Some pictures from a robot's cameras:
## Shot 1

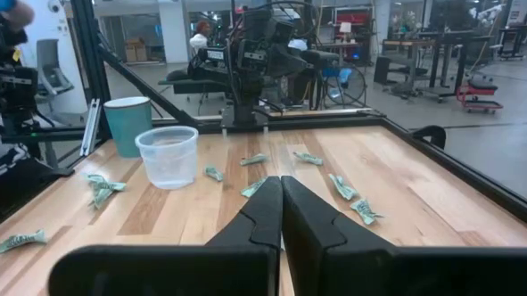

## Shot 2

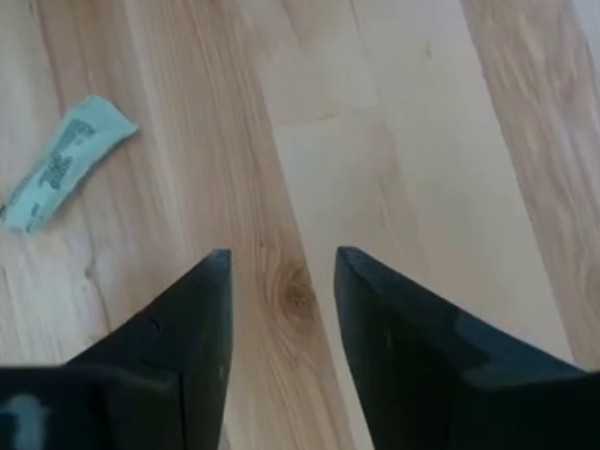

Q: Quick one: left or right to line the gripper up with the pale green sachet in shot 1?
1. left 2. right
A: 1. left
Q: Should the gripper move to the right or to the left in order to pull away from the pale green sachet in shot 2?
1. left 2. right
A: 2. right
